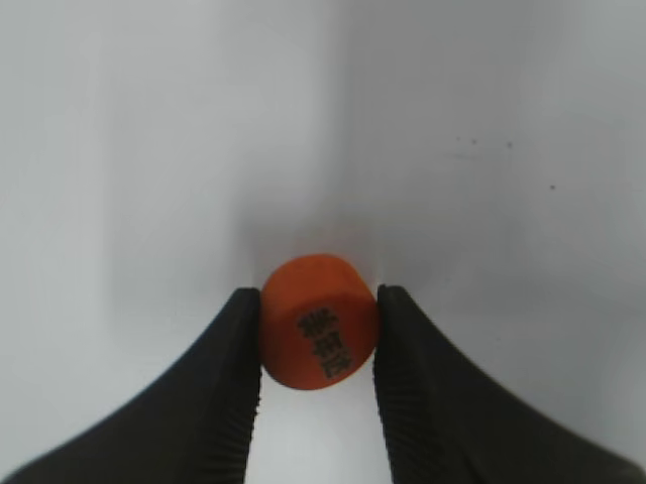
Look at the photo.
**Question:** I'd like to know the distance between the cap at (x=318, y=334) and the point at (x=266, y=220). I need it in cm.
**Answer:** About 4cm, straight-line.

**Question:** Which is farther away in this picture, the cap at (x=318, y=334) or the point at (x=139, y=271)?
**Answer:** The point at (x=139, y=271) lies farther out.

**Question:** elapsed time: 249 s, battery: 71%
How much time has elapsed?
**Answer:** 249 seconds have elapsed.

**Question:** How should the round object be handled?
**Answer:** Grip its sides gently.

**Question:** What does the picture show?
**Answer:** Two black gripper fingers are on either side of a round orange object with dark markings, over a pale surface with a few dark specks.

